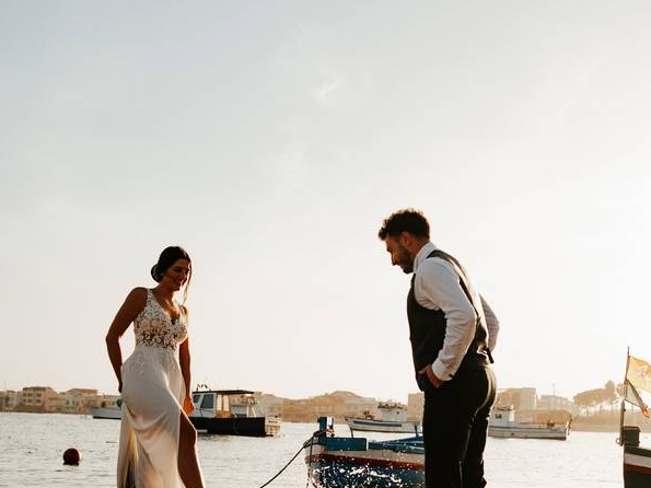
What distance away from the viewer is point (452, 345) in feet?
13.9

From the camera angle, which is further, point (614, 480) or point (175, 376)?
point (614, 480)

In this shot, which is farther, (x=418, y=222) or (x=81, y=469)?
(x=81, y=469)

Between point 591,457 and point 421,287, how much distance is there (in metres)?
66.8

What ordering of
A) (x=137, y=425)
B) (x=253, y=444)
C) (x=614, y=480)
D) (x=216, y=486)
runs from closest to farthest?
(x=137, y=425) < (x=216, y=486) < (x=614, y=480) < (x=253, y=444)

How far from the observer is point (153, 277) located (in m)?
5.98

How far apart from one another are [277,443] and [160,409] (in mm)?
65704

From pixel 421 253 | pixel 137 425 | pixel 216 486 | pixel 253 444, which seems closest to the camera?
pixel 421 253

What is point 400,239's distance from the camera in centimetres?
485

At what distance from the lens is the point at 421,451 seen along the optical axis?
13321 mm

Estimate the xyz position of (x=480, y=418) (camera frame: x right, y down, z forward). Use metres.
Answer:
(1.03, 1.16, 4.84)

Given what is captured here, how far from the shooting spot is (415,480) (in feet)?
43.2

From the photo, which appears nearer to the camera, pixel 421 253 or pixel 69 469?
pixel 421 253

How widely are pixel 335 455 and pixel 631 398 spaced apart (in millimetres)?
6585

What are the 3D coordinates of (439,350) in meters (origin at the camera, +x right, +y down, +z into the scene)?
(0.69, 0.65, 4.47)

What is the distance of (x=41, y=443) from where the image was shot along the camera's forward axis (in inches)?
1858

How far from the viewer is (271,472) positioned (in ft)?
94.1

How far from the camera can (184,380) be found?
20.2 ft

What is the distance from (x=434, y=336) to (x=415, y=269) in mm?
464

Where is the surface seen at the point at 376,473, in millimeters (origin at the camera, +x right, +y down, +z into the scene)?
(942, 4205, 13366)

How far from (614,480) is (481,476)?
31.0 meters

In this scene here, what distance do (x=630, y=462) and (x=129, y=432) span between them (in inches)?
384

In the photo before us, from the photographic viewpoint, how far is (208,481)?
22849mm
